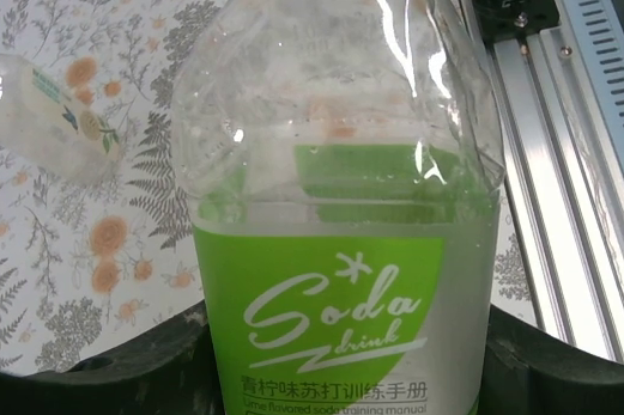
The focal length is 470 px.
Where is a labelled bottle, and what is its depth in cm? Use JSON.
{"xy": [19, 109], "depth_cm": 37.0}
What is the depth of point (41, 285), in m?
0.448
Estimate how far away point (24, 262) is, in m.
0.461
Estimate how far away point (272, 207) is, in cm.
7.2
